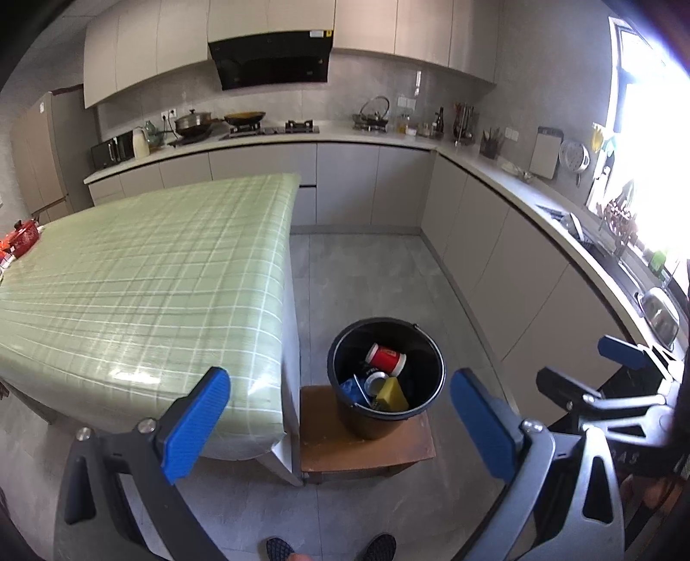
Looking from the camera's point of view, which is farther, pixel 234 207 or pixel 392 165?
pixel 392 165

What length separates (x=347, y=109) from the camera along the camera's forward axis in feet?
5.941

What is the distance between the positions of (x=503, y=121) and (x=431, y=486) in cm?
236.0

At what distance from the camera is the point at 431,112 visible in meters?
1.812

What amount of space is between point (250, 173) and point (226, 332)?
66.34 inches

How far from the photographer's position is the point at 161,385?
0.746 ft

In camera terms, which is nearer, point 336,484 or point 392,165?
point 336,484

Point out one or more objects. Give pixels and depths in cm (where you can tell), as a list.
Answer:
- yellow sponge [392,393]: 52.4 cm
- green checked cloth [142,276]: 35.6 cm
- black bucket [384,414]: 41.2 cm
- red paper cup [385,358]: 57.4 cm
- red pot [23,228]
- can [373,382]: 55.1 cm

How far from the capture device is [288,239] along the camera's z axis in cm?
51.5

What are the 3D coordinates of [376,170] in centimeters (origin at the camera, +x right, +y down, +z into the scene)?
(27.6, -87.5, 171.5)

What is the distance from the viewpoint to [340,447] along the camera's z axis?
1.902ft

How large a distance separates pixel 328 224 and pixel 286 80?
4.167ft

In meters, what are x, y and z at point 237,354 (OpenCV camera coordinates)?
(-0.109, 0.066, 0.267)

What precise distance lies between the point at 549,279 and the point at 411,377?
2.410ft

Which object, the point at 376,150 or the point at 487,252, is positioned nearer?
the point at 487,252

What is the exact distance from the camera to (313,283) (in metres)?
1.633

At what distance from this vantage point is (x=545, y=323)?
82.3 cm

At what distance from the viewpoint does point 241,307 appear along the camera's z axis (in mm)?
317
